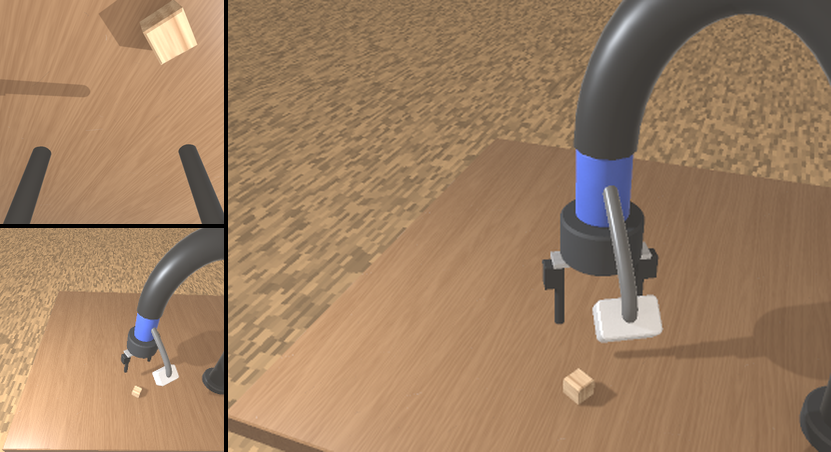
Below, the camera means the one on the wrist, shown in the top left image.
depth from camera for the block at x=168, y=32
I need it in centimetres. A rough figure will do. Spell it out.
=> Eleven centimetres
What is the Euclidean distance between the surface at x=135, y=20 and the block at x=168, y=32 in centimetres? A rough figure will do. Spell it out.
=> Three centimetres
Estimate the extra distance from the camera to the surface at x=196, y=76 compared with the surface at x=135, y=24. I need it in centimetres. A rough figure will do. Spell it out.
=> Two centimetres
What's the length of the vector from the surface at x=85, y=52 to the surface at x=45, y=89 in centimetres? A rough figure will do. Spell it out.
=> Five centimetres
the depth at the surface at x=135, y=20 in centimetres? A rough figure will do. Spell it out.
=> Thirteen centimetres
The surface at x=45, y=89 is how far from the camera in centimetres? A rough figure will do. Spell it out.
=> Sixteen centimetres
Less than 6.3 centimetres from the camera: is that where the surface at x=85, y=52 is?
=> Nope
